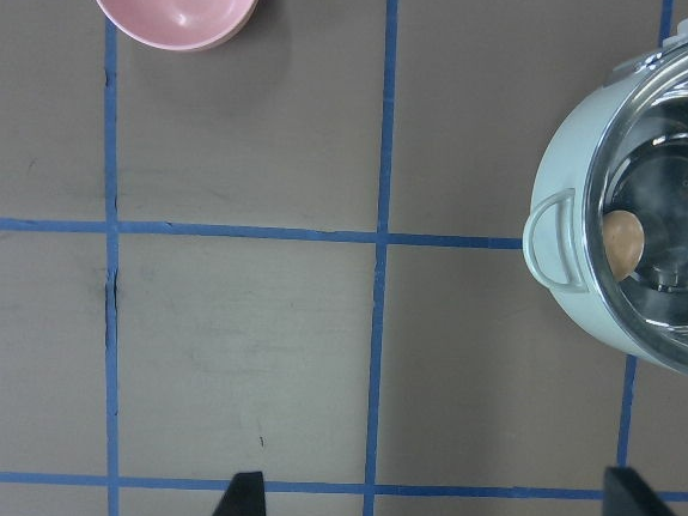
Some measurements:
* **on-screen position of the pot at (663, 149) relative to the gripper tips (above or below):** Above
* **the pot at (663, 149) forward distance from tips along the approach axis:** 32 cm
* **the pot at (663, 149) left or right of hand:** Right
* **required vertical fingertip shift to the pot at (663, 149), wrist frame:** 14 cm up
